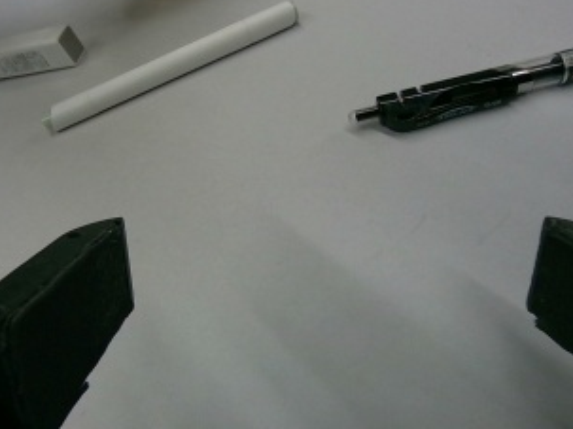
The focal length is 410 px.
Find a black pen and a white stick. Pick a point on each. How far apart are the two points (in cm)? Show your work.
Black pen: pixel (503, 80), depth: about 14.9 cm
White stick: pixel (176, 65), depth: about 21.3 cm
Difference across the image: about 13.9 cm
Depth difference = 21.3 - 14.9 = 6.4 cm
Distance = sqrt(difference across the image^2 + depth difference^2) = sqrt(13.9^2 + 6.4^2) = 15.3 cm
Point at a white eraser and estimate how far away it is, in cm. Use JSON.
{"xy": [12, 53], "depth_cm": 25.2}
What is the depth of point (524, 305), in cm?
11.1
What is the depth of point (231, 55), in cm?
21.9
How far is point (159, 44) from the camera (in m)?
0.246
